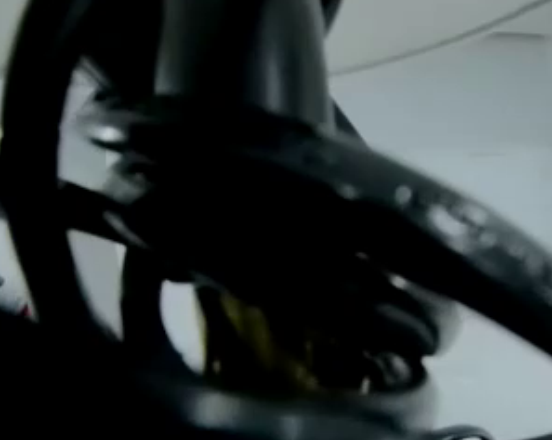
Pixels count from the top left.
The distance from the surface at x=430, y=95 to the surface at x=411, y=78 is 0.045 meters.
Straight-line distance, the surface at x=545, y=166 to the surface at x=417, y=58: 0.293 meters.
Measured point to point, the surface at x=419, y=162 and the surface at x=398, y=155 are 0.037 meters apart.
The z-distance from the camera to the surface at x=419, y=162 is 0.452 meters.
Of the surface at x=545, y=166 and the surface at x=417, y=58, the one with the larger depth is the surface at x=417, y=58.
